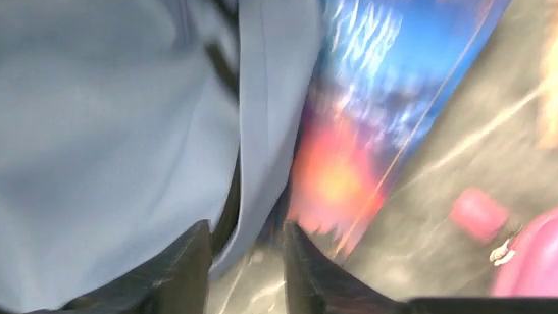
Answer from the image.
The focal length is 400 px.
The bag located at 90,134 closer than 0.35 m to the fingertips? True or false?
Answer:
True.
